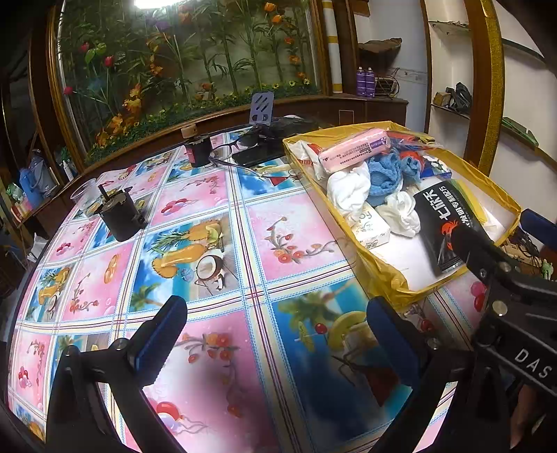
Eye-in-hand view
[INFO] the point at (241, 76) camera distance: 109 centimetres
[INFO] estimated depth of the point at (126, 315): 17 centimetres
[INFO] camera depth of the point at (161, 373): 13 centimetres
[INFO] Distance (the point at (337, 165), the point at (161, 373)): 26 centimetres
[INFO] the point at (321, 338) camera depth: 14 centimetres
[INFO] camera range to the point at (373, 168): 19 centimetres
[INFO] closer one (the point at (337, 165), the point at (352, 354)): The point at (352, 354)
